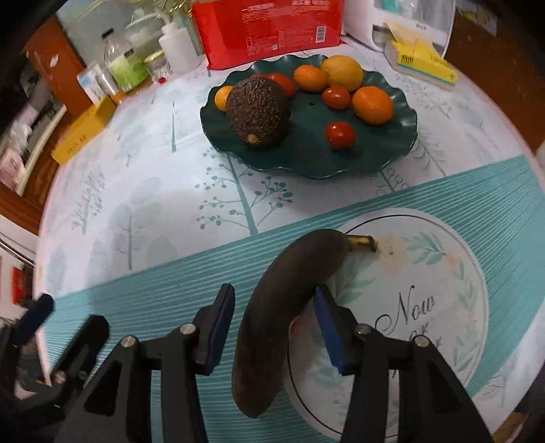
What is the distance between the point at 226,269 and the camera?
0.507 feet

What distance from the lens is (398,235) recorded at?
0.482ft

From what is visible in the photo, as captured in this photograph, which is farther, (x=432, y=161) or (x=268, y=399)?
(x=432, y=161)

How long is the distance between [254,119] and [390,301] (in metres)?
0.176

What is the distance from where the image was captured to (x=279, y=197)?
0.560 ft

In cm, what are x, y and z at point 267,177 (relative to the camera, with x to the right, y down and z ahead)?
(-0.5, -5.0, 17.9)

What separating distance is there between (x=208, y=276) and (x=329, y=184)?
0.124 m

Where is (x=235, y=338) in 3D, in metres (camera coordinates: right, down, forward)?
(-0.028, 0.075, 0.136)

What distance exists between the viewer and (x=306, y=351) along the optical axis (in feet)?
0.417

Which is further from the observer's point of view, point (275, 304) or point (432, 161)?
point (432, 161)

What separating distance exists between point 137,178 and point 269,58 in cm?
30.5

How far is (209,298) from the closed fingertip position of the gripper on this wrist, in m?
0.054

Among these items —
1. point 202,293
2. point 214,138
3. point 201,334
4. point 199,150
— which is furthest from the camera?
point 199,150

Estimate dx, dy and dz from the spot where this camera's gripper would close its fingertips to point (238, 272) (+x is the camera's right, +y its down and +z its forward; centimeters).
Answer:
(-2.7, -0.8, 2.4)

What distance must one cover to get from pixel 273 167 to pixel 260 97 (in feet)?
0.208

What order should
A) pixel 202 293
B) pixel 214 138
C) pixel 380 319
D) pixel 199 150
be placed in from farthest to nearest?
pixel 199 150 > pixel 214 138 > pixel 202 293 > pixel 380 319

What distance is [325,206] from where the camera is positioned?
0.163 m

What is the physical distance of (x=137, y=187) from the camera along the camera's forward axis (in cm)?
20.0

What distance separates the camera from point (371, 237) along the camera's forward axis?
141mm

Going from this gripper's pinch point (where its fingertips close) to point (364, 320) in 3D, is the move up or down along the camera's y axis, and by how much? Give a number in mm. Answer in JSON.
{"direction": "down", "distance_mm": 25}

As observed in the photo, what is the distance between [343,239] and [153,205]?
180 millimetres

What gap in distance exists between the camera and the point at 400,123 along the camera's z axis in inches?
6.73

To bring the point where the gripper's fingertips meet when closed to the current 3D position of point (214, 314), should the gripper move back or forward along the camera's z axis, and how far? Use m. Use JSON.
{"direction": "back", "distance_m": 0.040}

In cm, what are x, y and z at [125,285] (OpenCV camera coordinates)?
(-14.2, 4.9, 15.9)

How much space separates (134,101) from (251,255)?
0.435 m

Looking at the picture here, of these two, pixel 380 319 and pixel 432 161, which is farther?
pixel 432 161

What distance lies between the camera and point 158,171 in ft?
0.663
